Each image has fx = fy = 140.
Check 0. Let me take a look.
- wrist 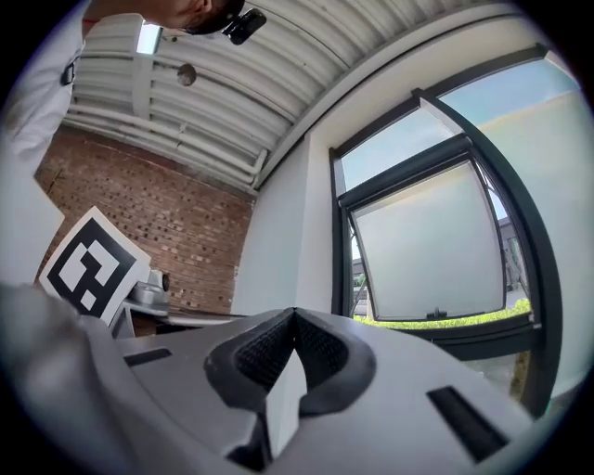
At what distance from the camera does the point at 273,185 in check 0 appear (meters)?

1.47

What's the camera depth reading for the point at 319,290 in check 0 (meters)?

0.66

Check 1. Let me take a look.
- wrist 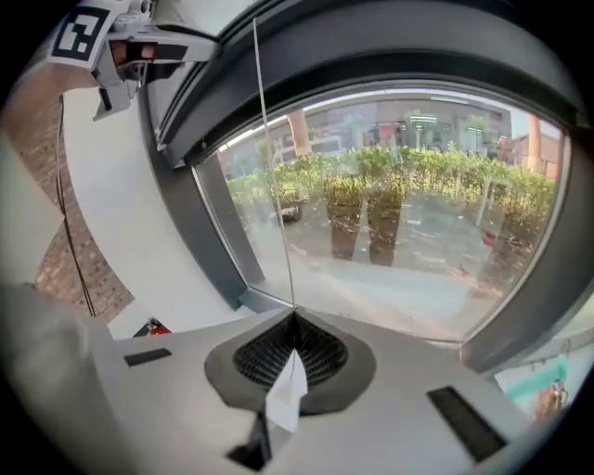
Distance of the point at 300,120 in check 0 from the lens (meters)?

1.13

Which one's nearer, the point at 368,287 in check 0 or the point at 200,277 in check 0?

point at 368,287 in check 0

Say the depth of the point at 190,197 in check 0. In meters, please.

1.34

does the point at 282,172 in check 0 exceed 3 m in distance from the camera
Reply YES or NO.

NO

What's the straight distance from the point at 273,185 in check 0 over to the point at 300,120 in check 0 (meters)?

0.72

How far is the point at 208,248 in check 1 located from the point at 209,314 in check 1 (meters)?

0.29

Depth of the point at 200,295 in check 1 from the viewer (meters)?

0.47

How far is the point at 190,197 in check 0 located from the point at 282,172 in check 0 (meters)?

1.09

